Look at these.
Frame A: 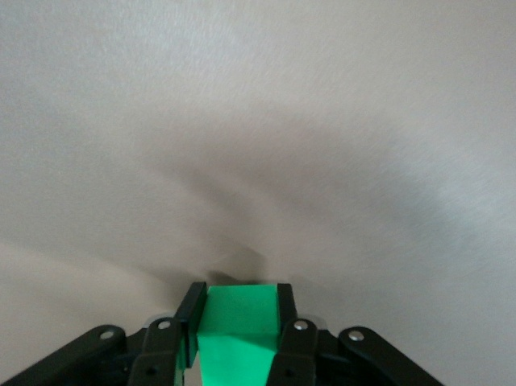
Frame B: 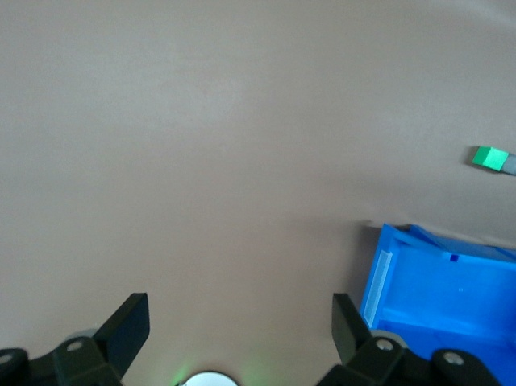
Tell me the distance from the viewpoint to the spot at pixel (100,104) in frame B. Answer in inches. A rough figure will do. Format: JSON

{"value_in": 24}

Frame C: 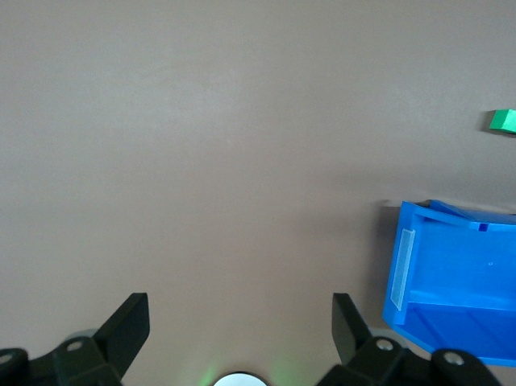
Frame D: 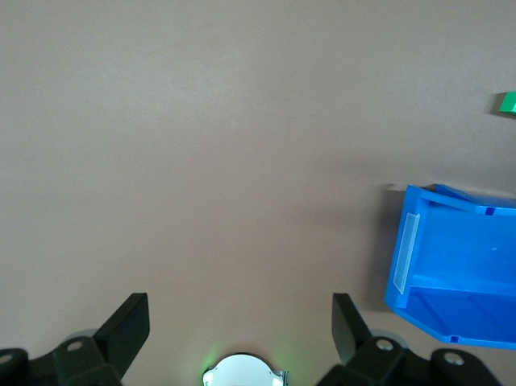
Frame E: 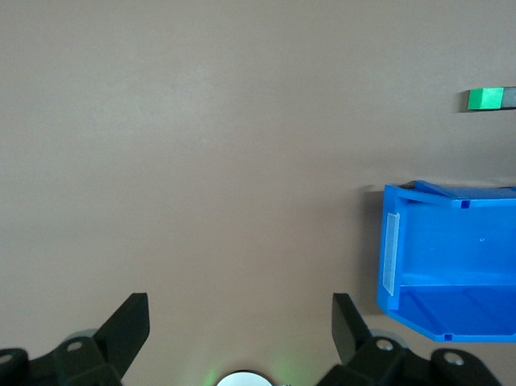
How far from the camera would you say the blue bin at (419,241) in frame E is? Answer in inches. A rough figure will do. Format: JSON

{"value_in": 24}

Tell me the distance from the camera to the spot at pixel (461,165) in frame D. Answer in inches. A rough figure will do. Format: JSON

{"value_in": 23}

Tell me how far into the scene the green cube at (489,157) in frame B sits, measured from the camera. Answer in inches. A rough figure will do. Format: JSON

{"value_in": 23}

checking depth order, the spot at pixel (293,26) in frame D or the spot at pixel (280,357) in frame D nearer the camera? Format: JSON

{"value": "spot at pixel (293,26) in frame D"}

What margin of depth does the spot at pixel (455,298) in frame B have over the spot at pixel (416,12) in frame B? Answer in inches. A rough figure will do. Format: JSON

{"value_in": 4}

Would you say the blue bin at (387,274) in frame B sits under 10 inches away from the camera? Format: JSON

{"value": false}

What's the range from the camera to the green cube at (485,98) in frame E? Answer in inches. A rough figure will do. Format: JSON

{"value_in": 21}

